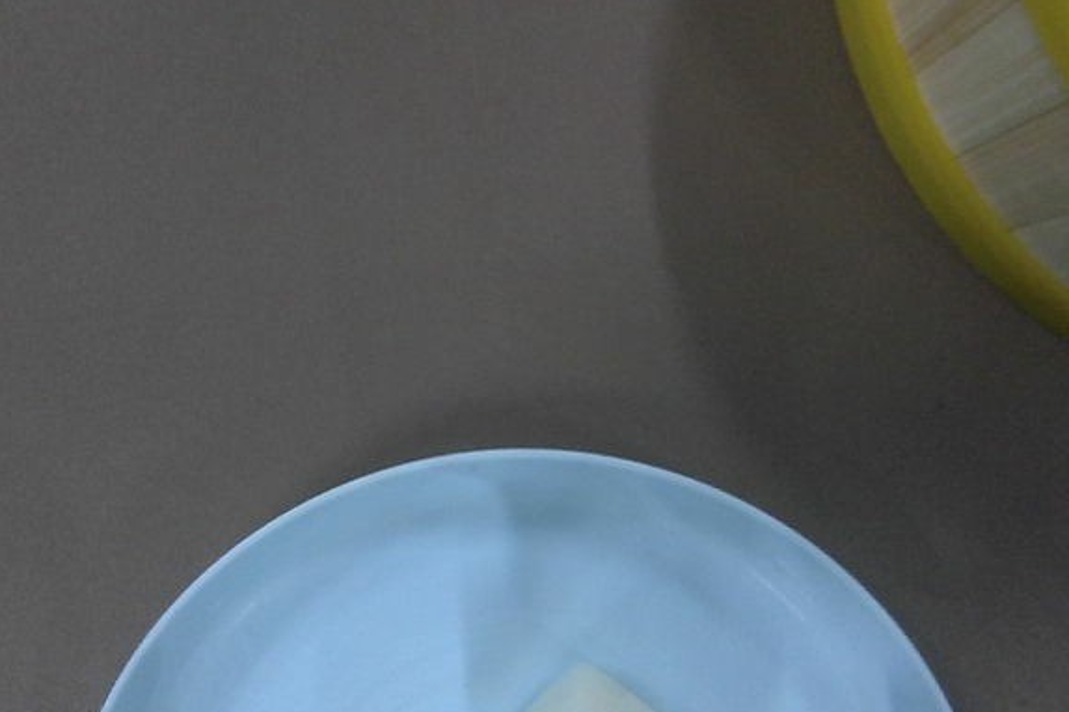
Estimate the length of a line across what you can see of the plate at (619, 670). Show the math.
Real size: about 15.4 cm
Endpoints: (125, 670), (926, 670)
Size in pixels = 926 - 125 = 801 px
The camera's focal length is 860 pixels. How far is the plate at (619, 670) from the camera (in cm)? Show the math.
Depth = focal length * real size / size in pixels = 860 * 15.4 / 801 = 16.5 cm
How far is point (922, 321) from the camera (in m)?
0.180
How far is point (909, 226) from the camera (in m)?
0.179
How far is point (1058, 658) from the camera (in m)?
0.182
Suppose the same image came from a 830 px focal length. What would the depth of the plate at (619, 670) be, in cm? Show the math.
Depth = focal length * real size / size in pixels = 830 * 15.4 / 801 = 16.0 cm
